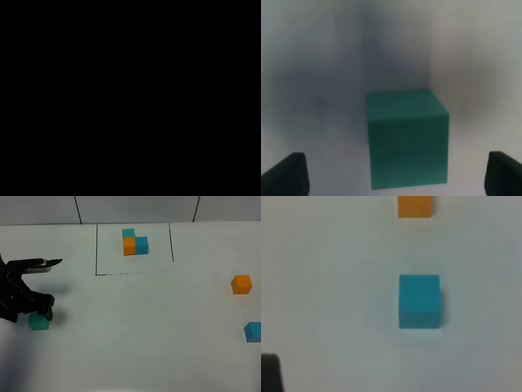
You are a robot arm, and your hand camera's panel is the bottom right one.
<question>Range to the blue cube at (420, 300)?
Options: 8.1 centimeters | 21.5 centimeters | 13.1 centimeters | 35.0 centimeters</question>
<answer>35.0 centimeters</answer>
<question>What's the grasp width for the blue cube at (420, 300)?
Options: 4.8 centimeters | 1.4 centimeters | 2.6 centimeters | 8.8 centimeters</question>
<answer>4.8 centimeters</answer>
